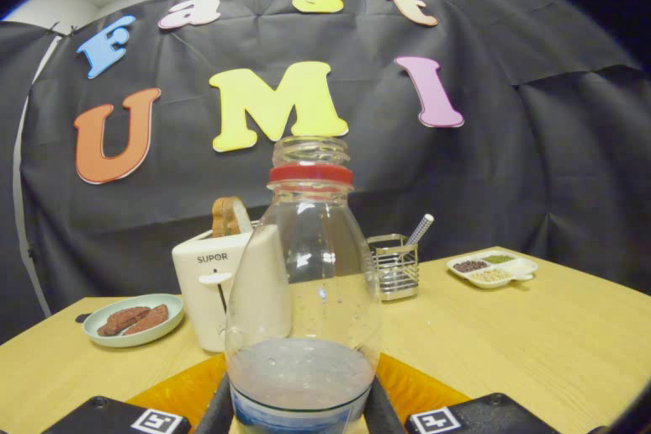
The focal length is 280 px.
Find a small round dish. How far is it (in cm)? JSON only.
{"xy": [152, 299], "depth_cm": 47.1}
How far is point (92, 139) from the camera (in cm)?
59.1
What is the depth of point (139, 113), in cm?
59.5
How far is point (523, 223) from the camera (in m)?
0.693
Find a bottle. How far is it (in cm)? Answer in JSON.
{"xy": [302, 312], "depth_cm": 8.7}
